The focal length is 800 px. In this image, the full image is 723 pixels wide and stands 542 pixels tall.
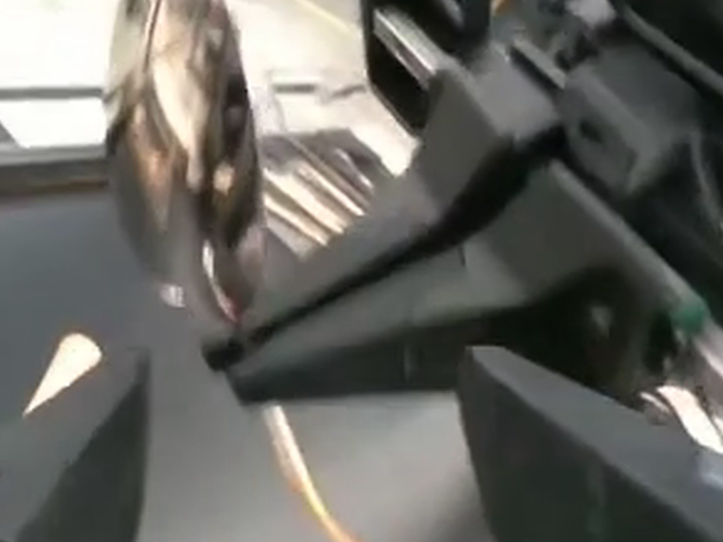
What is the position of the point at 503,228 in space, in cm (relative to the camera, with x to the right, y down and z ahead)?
(2.9, -0.9, 17.3)

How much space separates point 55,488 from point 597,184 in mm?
133

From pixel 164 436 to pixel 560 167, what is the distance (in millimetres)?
334

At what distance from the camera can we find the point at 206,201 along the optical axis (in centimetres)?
14.9

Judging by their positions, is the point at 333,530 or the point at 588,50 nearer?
the point at 588,50

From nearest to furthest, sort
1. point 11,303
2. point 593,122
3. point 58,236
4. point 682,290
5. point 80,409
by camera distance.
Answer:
point 80,409
point 682,290
point 593,122
point 11,303
point 58,236

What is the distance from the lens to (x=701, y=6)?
0.154 meters

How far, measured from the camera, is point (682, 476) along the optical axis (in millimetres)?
75

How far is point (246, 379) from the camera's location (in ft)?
0.535

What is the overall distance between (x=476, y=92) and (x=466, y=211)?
27 millimetres

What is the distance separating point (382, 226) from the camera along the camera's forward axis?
6.90 inches

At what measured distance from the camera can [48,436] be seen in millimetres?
73

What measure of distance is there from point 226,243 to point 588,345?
7.3cm

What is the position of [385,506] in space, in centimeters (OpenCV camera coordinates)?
(1.2, 14.6, 51.0)

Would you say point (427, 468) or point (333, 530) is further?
point (427, 468)

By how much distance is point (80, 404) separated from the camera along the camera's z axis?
0.268ft

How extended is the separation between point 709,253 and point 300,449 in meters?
0.375

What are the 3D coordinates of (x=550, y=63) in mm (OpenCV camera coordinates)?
(41, -46, 185)

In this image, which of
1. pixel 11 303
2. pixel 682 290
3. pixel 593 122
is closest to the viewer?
pixel 682 290

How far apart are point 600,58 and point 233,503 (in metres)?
0.338

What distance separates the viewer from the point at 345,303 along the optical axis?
16.8cm

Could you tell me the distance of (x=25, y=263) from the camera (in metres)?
0.486
